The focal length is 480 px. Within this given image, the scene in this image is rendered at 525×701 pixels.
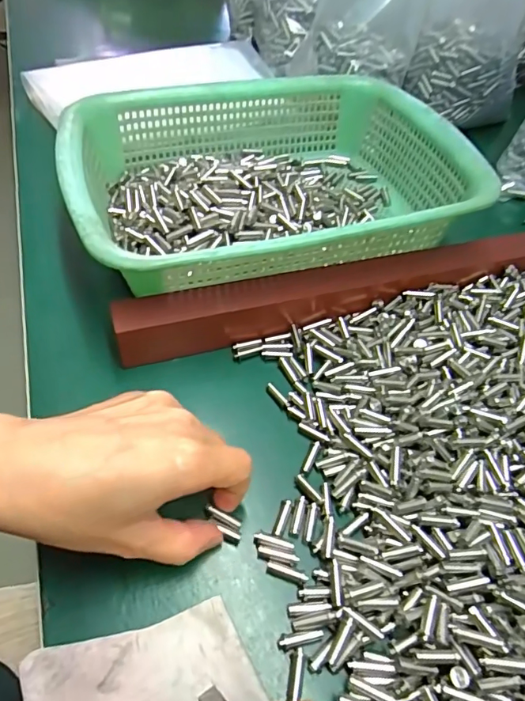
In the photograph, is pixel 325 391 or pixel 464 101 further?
pixel 464 101

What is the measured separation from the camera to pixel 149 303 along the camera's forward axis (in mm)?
303

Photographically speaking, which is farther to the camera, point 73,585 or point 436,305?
point 436,305

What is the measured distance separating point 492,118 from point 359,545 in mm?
538

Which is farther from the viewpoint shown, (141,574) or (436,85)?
(436,85)

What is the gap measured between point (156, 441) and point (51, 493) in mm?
44

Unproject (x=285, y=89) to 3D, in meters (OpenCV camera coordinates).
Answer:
(0.021, -0.240, 0.437)

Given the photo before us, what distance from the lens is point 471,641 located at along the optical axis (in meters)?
0.214

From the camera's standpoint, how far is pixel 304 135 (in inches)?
18.39

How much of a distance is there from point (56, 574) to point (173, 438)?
0.097 metres

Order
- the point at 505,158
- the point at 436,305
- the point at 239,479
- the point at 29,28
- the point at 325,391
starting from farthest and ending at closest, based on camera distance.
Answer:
1. the point at 29,28
2. the point at 505,158
3. the point at 436,305
4. the point at 325,391
5. the point at 239,479

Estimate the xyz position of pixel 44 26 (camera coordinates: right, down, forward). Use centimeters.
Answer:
(-42.8, -63.7, 93.6)

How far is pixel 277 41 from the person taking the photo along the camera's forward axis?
0.588 meters

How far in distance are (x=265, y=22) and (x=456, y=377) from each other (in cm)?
53.0

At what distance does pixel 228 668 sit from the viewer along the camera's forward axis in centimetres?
21.2

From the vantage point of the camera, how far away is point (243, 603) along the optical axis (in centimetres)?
23.3

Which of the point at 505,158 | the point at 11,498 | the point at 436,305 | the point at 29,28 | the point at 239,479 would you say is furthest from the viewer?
the point at 29,28

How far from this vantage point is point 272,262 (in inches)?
12.50

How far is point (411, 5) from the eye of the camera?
0.516 m

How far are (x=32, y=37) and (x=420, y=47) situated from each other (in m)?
0.826

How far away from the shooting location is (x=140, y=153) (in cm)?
42.8

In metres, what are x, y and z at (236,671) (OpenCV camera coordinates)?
(-0.011, 0.142, 0.211)

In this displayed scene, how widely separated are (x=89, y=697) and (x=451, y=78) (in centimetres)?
59.5
